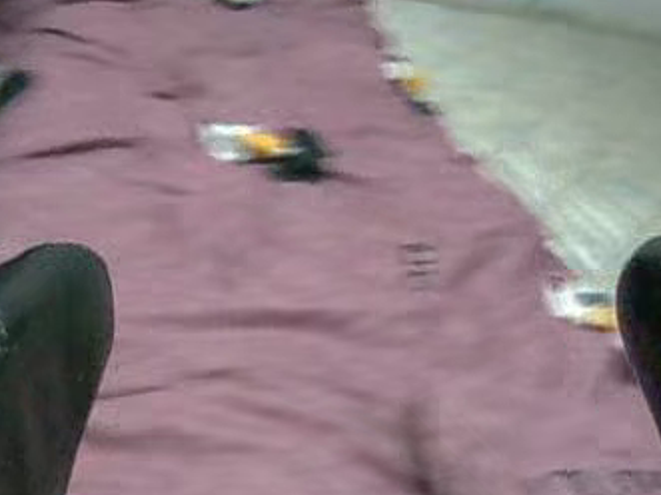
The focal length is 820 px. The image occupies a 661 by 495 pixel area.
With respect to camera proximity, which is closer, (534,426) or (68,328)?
(68,328)

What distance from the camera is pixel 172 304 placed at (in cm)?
54.5

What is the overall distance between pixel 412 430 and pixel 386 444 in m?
0.02

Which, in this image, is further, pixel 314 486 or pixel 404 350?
pixel 404 350

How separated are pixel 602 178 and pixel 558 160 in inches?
2.19

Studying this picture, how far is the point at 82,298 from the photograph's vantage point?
3.70 inches

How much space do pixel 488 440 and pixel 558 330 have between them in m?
0.20

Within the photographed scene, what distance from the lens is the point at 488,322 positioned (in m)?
0.61

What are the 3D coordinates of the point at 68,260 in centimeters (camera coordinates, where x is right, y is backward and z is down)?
(-3.0, -9.3, 0.2)

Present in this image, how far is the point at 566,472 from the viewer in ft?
1.41

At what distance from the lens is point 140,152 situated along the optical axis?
73.1 centimetres

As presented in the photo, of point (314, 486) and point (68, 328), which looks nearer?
point (68, 328)

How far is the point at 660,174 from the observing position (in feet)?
3.34

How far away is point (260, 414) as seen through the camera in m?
0.47

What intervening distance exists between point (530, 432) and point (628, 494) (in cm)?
6.0

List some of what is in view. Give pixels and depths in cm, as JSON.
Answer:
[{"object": "blanket", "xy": [252, 338], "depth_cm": 53.0}]

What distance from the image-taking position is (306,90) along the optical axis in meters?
0.93

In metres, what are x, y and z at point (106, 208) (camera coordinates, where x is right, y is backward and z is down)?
(-0.178, -0.646, -0.031)
